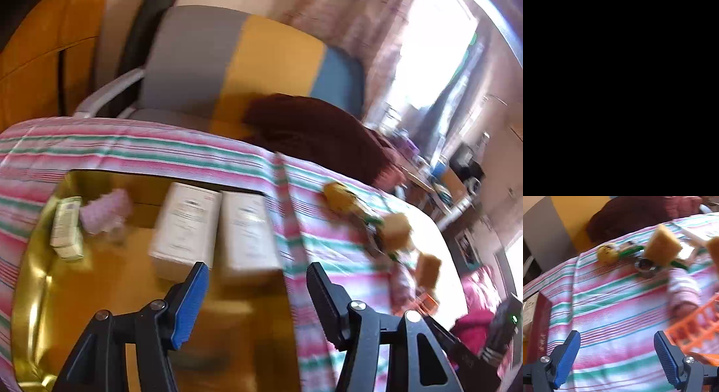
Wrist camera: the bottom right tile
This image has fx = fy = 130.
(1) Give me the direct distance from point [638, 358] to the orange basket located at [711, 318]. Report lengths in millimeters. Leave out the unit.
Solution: 126
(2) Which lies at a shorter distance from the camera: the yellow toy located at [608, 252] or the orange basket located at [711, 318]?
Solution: orange basket
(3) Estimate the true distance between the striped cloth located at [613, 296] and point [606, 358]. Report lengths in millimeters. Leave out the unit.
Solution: 126
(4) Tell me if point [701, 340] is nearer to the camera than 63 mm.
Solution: no
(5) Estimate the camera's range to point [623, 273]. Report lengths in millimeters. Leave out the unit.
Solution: 310
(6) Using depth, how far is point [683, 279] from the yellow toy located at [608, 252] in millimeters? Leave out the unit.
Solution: 192
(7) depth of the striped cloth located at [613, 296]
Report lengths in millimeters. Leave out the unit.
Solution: 273
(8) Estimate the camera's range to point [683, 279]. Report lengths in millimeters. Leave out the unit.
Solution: 195
